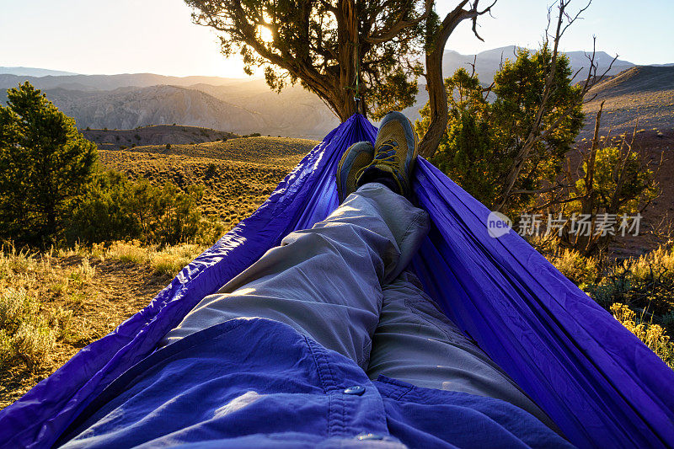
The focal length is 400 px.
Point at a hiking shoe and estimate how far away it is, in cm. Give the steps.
Pixel: (393, 154)
Opposite edges: (386, 184), (402, 114)
Apparent size = √((402 − 386)² + (184 − 114)²) = 72 px
Physical size ≈ 25.0 cm
Depth = focal length × physical size / apparent size = 400 × 25.0 / 72 = 138.9 cm
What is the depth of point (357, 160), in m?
1.449
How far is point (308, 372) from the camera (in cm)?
84.6
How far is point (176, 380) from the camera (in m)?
0.848
